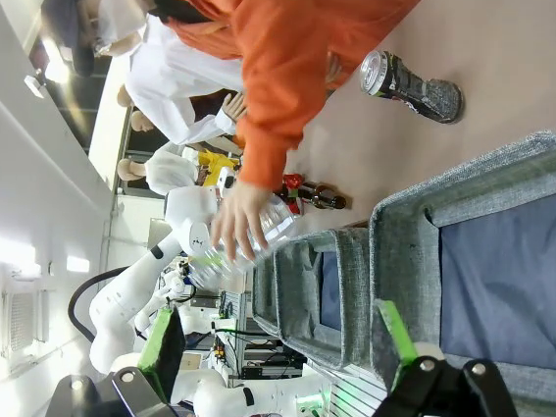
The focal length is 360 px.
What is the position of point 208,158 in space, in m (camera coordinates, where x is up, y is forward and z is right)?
(0.364, 2.530, -0.503)

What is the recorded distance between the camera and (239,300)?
245.4 cm

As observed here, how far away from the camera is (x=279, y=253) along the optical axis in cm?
77.1

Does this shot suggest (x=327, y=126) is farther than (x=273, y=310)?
No

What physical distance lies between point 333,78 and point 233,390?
87.2cm

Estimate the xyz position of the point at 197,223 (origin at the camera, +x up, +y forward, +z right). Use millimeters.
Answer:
(-33, 805, -185)

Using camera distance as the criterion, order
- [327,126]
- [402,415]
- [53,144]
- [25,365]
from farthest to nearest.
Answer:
1. [53,144]
2. [25,365]
3. [327,126]
4. [402,415]

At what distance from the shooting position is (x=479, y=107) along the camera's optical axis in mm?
373

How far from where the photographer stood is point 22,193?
91.36 inches

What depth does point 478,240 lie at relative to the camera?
35.9 centimetres

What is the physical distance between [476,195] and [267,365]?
84.81 inches

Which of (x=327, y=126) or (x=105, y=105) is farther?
(x=105, y=105)

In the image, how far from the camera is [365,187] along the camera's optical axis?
64.2cm

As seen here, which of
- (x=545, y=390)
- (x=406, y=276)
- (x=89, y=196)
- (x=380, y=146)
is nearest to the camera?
(x=545, y=390)

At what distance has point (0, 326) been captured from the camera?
1.94 m

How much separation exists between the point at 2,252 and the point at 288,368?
2.23m

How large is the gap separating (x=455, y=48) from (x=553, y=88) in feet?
0.59

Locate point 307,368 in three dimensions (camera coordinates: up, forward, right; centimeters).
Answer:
(-52.8, 109.5, 10.0)

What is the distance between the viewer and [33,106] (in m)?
2.29

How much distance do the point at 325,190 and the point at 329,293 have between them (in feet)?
0.70

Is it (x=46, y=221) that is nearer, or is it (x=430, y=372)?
(x=430, y=372)

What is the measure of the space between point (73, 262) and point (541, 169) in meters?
4.31

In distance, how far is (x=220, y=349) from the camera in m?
2.57
